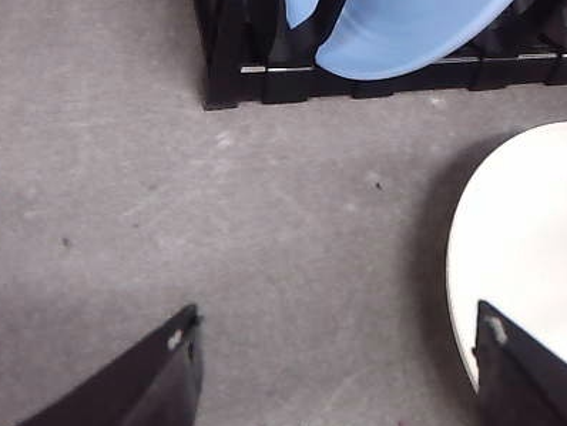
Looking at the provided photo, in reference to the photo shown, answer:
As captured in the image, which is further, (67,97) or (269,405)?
(67,97)

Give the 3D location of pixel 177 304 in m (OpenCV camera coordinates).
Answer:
(-0.044, 0.038, 0.281)

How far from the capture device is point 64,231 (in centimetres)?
28.5

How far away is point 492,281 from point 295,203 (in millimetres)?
102

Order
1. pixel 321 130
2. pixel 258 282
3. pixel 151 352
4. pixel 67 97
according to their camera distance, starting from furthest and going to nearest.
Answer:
1. pixel 321 130
2. pixel 67 97
3. pixel 258 282
4. pixel 151 352

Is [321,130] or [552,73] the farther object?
[552,73]

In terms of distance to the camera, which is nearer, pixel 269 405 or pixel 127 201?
pixel 269 405

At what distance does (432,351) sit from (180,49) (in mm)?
196

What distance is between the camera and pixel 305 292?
0.965ft

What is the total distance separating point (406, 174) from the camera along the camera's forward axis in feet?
1.092

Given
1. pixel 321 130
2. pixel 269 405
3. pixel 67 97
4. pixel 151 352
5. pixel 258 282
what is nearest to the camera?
pixel 151 352

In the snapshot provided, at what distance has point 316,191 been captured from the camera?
318 mm

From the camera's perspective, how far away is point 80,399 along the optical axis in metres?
0.093

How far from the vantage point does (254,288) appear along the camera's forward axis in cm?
29.0

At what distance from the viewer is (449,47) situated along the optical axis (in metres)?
0.259

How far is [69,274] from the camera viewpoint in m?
0.278

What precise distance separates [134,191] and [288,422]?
121 millimetres

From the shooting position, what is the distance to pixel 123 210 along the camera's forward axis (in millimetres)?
294

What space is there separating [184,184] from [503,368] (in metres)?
0.223

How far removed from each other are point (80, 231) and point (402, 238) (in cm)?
14.7

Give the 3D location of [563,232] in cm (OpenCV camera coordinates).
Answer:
(14.6, 1.1, 32.8)

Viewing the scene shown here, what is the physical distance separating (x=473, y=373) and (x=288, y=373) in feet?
0.250

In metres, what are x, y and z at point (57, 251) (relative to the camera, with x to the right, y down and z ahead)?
(-0.093, 0.016, 0.281)
